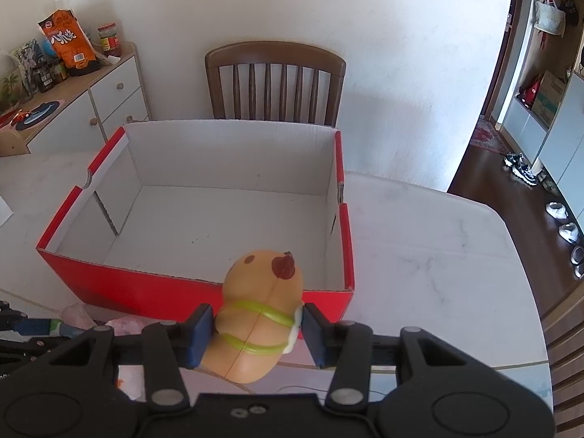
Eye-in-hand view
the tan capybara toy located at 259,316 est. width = 1.4 inches
